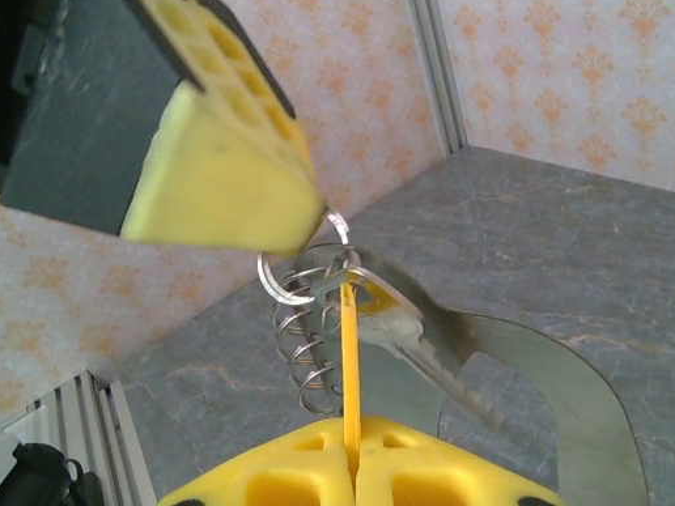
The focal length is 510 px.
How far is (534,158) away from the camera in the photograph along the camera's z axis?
32.30 inches

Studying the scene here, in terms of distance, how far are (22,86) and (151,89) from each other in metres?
0.038

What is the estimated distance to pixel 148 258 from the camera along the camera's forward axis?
754mm

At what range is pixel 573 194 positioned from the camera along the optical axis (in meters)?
0.705

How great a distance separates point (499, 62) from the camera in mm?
777

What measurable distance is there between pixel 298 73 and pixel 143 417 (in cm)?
52.6

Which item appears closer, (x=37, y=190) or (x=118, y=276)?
(x=37, y=190)

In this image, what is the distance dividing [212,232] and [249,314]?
643 mm

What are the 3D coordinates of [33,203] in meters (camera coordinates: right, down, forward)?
(-0.067, -0.011, 0.115)

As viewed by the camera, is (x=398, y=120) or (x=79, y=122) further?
(x=398, y=120)

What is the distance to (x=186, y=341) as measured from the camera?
0.738 metres

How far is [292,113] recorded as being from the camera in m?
0.139

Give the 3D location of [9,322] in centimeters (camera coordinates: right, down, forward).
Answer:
(-43.5, 9.2, 69.2)

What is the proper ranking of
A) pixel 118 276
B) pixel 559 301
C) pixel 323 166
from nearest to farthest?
pixel 559 301
pixel 118 276
pixel 323 166

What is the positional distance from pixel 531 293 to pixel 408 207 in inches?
11.87

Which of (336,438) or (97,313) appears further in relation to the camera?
(97,313)

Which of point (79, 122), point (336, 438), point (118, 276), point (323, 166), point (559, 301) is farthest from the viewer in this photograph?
point (323, 166)

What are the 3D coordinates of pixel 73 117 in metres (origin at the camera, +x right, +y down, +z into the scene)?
(-0.054, -0.028, 0.106)

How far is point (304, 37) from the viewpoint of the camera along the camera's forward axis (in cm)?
76.1

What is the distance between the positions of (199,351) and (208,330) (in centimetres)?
4.0

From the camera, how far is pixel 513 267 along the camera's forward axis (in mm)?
625

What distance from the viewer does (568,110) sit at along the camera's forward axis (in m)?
0.713

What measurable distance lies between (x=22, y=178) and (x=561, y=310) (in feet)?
1.751
